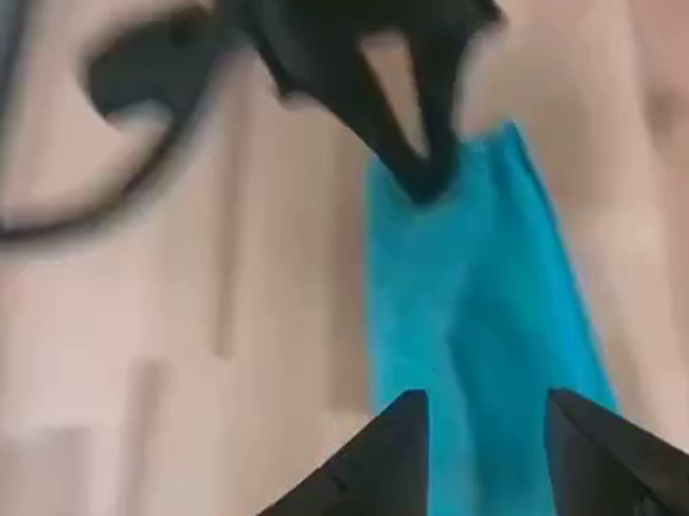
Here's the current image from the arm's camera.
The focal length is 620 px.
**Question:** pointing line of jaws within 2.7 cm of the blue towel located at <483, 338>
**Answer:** No.

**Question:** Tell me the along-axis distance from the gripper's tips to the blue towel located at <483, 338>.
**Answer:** Approximately 0.120 m.

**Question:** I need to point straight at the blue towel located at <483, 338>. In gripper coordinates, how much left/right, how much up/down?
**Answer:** Right: 0.011 m and down: 0.039 m.

